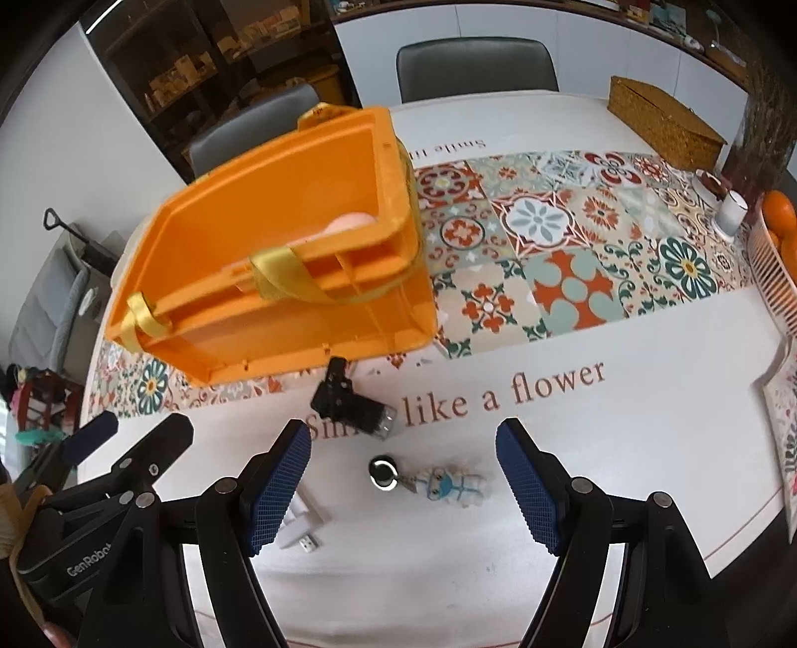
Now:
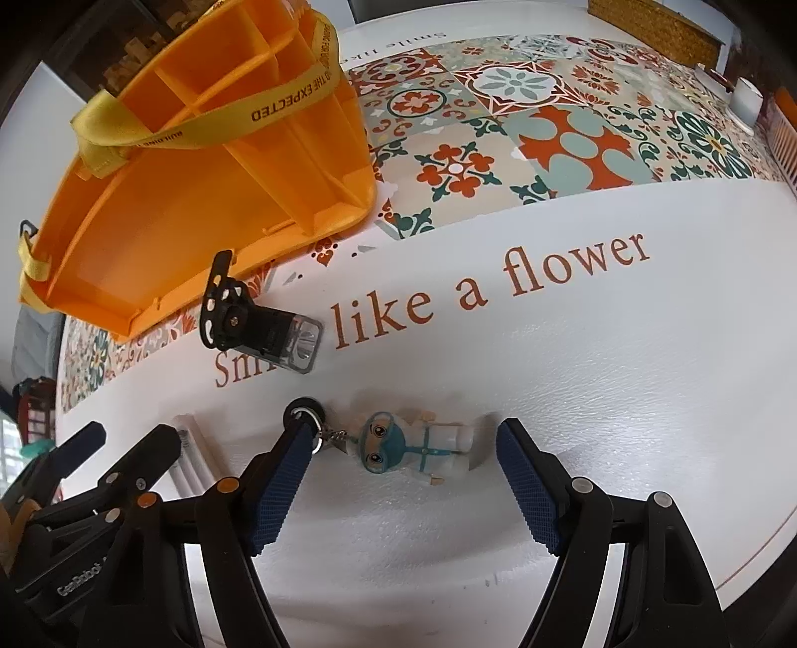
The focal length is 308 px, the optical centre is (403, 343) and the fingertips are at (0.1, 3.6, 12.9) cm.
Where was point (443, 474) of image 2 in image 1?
[469, 502]
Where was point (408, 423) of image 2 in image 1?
[451, 473]
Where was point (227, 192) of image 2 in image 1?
[336, 312]
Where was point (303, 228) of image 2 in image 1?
[388, 344]
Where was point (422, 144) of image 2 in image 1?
[466, 280]
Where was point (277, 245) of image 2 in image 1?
[365, 350]
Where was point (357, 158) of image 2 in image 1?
[426, 297]
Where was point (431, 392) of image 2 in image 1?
[462, 456]
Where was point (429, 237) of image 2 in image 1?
[468, 360]
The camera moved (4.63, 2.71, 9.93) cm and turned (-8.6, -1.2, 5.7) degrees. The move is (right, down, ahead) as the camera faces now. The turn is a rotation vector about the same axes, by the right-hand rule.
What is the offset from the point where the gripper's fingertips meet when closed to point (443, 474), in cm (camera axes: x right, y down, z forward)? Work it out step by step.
Same point in image 1: (469, 502)
Lens distortion: too large to triangulate
Depth ~ 11.5 cm
Right of the camera ~ 1.6 cm
Down from the camera ~ 5.2 cm
From the fingertips = (right, down, depth) - fingertips = (1.6, 5.2, 11.5) - (0.1, 3.6, 12.9) = (1.5, 1.6, -1.4) cm
Between the fingers? maybe
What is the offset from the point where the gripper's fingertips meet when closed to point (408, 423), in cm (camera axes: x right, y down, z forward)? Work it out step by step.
Same point in image 1: (451, 473)
Lens distortion: too large to triangulate
Depth ~ 12.0 cm
Right of the camera = (x - centre x) * depth / focal length = (408 - 403) * 12.0 / 308 = 0.2 cm
Down from the camera = (y - centre y) * depth / focal length = (423 - 343) * 12.0 / 308 = 3.1 cm
From the fingertips = (right, down, depth) - fingertips = (0.2, 3.1, 12.0) - (0.1, 3.6, 12.9) = (0.1, -0.5, -0.9) cm
Between the fingers? yes
